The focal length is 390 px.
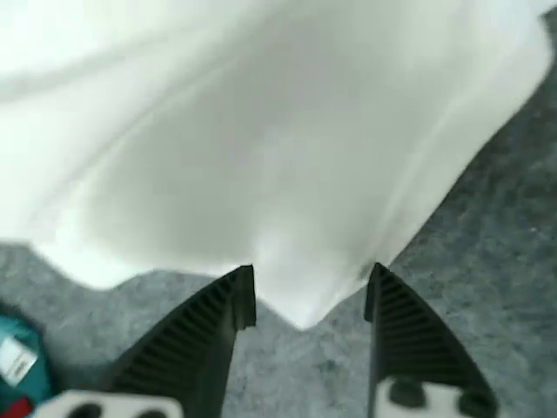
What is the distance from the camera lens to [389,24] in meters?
0.120

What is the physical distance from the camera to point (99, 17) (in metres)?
0.134

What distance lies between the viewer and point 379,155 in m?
0.133

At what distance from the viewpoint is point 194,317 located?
111 mm

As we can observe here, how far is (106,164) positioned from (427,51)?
0.389 ft

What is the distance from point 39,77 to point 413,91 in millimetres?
131

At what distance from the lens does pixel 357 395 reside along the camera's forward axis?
0.154 metres

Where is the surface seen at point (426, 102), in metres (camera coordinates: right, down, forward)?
(0.048, -0.034, 0.125)

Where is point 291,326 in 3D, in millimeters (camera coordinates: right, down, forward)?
(6, 45, 150)

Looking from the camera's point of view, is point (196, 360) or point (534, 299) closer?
point (196, 360)

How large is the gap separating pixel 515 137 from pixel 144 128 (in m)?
0.125

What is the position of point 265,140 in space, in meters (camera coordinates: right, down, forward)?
(-0.004, -0.025, 0.141)

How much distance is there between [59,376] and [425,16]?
0.646ft

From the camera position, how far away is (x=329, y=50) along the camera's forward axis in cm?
12.5

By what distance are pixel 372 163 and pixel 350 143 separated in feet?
0.033

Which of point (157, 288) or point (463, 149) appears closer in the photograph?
point (463, 149)

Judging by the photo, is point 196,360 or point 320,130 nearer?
point 196,360

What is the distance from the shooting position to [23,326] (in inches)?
6.24

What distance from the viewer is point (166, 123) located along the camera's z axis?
0.144 m

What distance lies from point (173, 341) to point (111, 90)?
0.093 metres

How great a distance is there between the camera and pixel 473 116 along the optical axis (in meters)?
0.123

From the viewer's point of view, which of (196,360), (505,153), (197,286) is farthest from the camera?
(197,286)

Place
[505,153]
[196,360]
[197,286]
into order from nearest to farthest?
[196,360] < [505,153] < [197,286]
